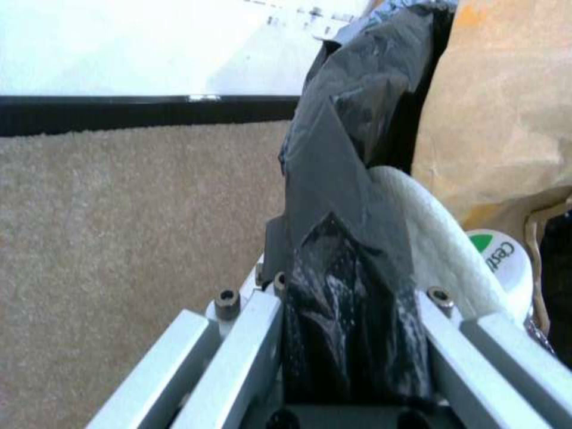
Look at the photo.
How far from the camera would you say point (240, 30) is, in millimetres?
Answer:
roughly 451 mm
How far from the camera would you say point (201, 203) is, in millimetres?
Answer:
roughly 492 mm
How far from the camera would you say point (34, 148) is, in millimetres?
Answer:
roughly 408 mm
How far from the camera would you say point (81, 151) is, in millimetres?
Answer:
roughly 435 mm
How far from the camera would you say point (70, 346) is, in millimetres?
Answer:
roughly 349 mm
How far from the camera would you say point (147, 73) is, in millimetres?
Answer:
roughly 433 mm
